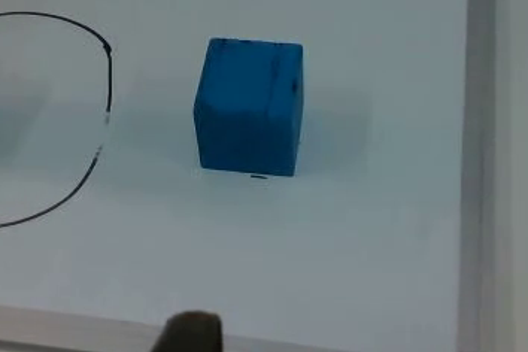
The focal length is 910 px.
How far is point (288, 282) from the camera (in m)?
0.430
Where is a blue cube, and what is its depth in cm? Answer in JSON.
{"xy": [248, 109], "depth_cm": 43.5}
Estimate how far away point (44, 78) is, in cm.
52.4
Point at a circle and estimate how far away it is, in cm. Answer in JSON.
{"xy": [29, 157], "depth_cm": 48.6}
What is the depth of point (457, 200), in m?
0.457
